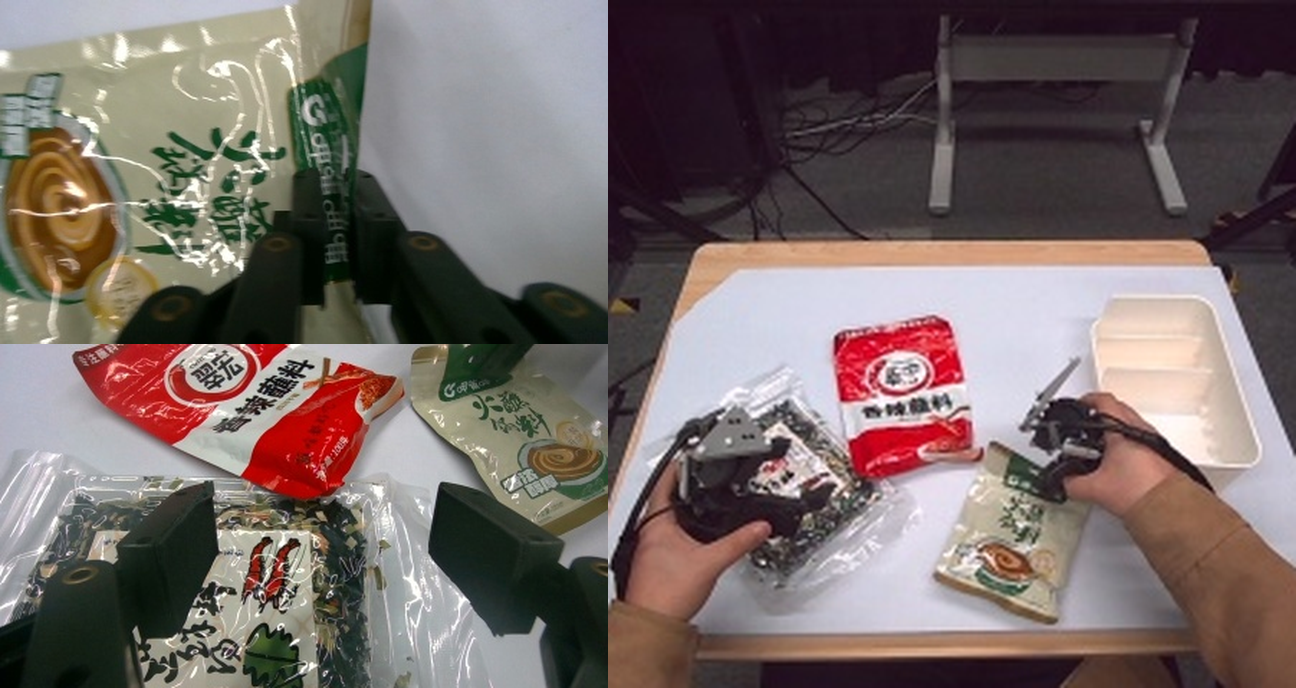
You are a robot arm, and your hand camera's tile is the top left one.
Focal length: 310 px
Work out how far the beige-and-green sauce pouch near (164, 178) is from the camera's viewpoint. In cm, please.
9.5 cm.
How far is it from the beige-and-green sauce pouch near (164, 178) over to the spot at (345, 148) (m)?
0.056 m.
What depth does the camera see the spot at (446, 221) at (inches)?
4.4 in.
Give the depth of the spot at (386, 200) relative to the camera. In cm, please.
8.2 cm.
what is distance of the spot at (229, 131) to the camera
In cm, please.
9.6 cm.
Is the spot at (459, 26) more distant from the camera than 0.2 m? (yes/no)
No.
